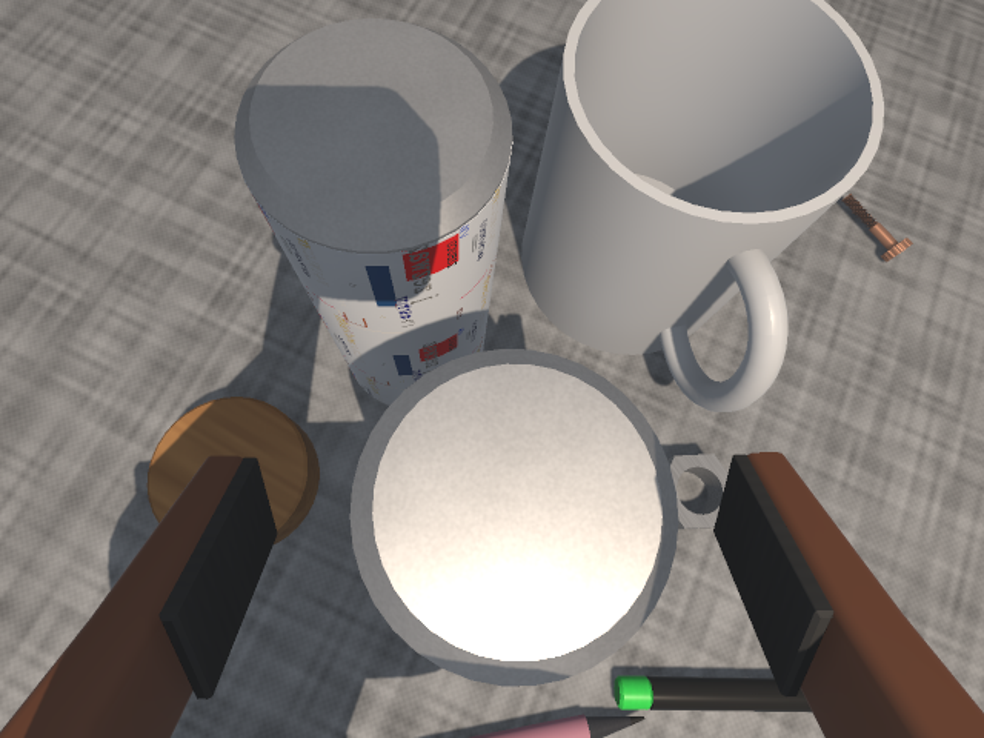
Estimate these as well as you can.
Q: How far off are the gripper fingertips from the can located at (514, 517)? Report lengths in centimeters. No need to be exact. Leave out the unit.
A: 1
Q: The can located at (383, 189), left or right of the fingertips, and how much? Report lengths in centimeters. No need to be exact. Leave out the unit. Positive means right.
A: -2
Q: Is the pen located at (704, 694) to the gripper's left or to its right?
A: right
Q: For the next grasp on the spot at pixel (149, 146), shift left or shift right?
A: left
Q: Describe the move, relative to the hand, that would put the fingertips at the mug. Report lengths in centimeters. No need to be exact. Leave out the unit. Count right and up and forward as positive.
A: [+8, +1, +18]
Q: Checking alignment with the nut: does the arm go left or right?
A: right
